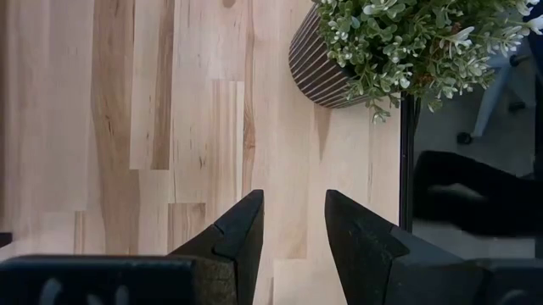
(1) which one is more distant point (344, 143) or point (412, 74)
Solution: Point (344, 143).
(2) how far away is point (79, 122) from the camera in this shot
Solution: Approx. 30.9 cm.
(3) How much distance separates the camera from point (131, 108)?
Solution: Approx. 32.1 cm.
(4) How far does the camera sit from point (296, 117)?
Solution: Approx. 36.4 cm.
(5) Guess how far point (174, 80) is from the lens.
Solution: Approx. 33.2 cm.
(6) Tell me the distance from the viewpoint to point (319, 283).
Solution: Approx. 36.7 cm.
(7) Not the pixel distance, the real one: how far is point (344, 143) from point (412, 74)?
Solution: Approx. 17.0 cm.
